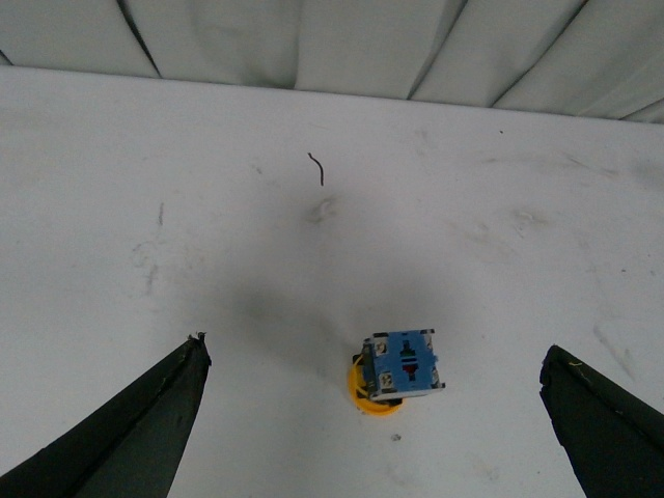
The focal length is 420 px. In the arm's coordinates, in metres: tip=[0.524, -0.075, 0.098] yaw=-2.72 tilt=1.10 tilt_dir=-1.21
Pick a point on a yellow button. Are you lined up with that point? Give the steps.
Yellow button: at (400, 369)
Where the gripper would land, going straight down: (307, 445)
Error right in the picture ~ 0.037 m
Error up in the picture ~ 0.024 m
Picture right, in the arm's axes = (cos(yaw), sin(yaw)) = (cos(-2.72), sin(-2.72)) = (-0.912, -0.409)
Picture up, in the arm's axes = (-sin(yaw), cos(yaw)) = (0.409, -0.912)
Move = error right * picture right + error up * picture up = 0.037 * (-0.912, -0.409) + 0.024 * (0.409, -0.912) = (-0.024, -0.037) m
Goal = tip + move = (0.524, -0.075) + (-0.024, -0.037) = (0.500, -0.112) m
Distance to move = sqrt((-0.024)**2 + (-0.037)**2) = 0.044 m
Lined up (within 0.02 m)? 0.044 >= 0.02, so no
